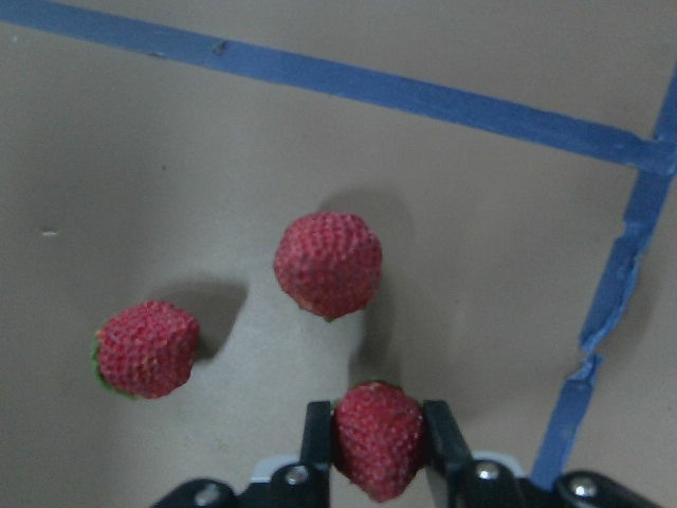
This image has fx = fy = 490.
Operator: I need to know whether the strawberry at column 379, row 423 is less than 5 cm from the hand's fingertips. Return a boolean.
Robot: True
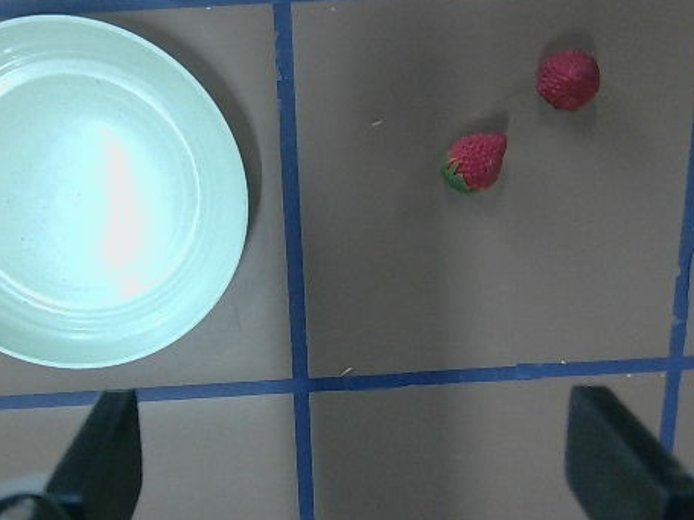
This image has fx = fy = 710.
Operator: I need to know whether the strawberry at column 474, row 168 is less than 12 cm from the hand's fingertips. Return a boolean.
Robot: False
